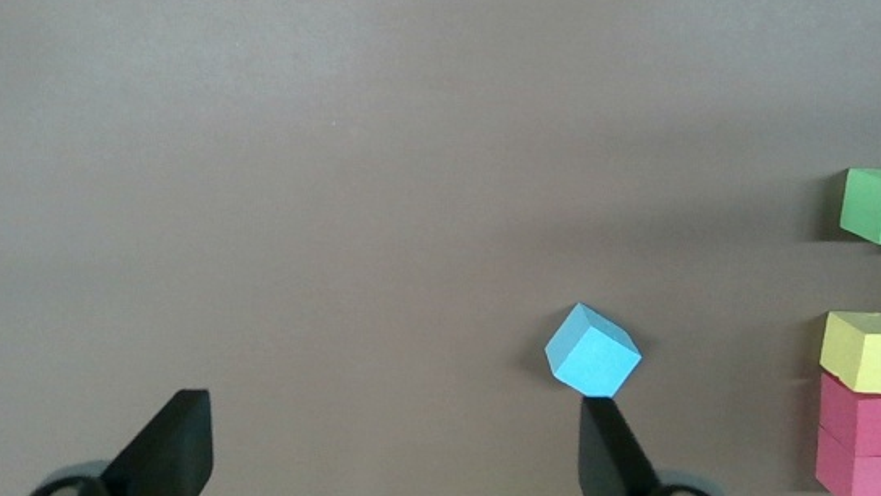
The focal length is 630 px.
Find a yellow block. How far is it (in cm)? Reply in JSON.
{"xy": [875, 350], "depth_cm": 57.3}
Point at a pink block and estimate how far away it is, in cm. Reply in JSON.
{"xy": [872, 423], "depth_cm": 58.8}
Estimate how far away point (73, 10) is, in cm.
59.6
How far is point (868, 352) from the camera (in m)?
0.574
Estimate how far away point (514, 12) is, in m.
0.586
